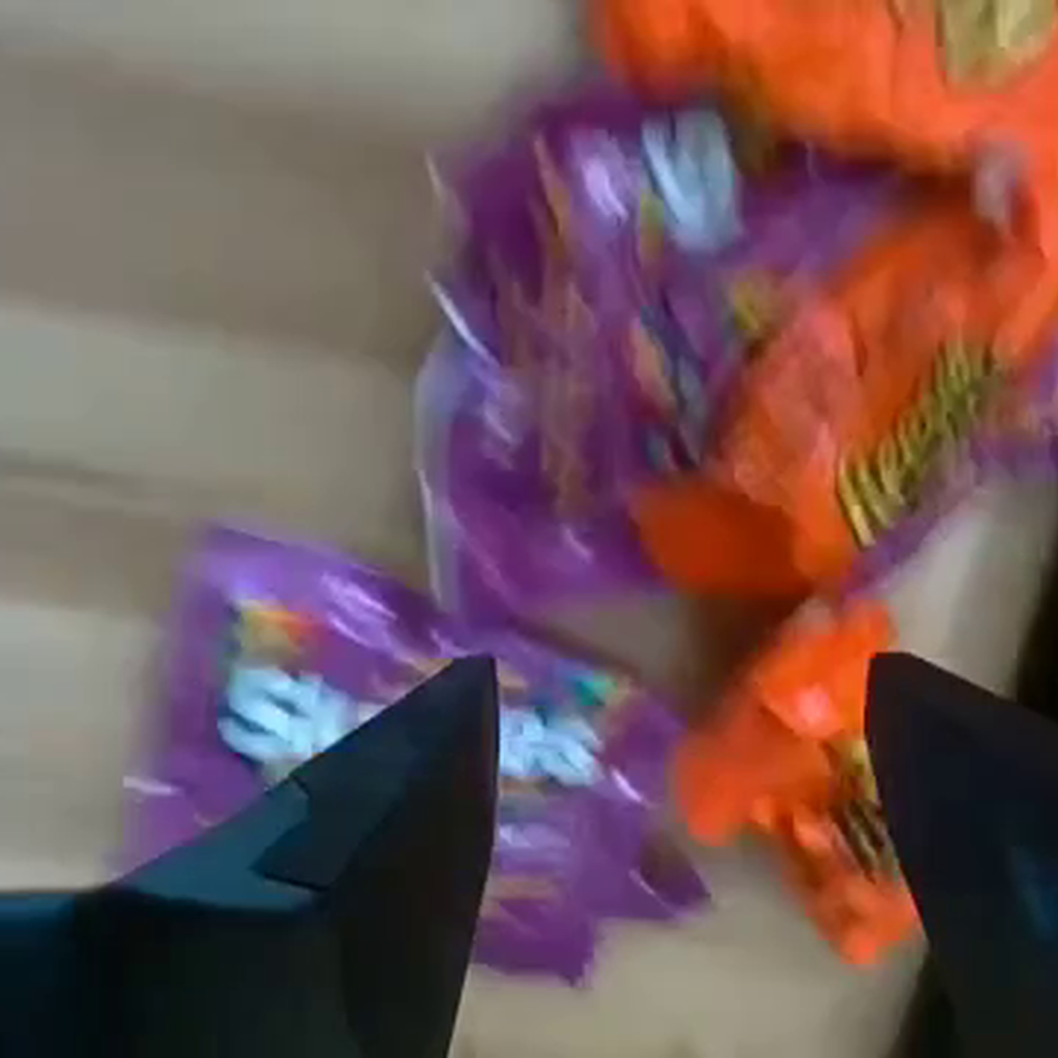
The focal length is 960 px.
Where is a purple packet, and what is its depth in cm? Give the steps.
Location: (642, 254)
Edges: (433, 566), (712, 109)
Span in pixels = sqrt((712 - 433)**2 + (566 - 109)**2) = 535 px
True span ~ 8.1 cm
Depth = focal length * true span / span in pixels = 960 * 8.1 / 535 = 14.5 cm
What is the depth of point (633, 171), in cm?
13.8
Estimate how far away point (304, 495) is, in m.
0.15
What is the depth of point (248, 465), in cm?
14.5
